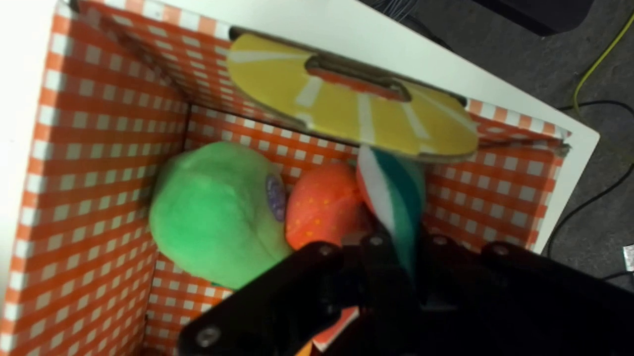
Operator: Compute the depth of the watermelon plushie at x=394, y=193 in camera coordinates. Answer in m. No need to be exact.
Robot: Roughly 0.15 m
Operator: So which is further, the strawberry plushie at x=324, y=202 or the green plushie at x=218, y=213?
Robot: The strawberry plushie
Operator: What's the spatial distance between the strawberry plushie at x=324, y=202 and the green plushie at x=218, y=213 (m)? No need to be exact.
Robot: Roughly 0.05 m
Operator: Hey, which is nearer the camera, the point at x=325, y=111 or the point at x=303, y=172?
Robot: The point at x=325, y=111
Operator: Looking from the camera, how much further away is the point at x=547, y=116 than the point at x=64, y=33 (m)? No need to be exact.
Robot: Roughly 0.13 m
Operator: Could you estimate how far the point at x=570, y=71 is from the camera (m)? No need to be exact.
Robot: Roughly 1.05 m
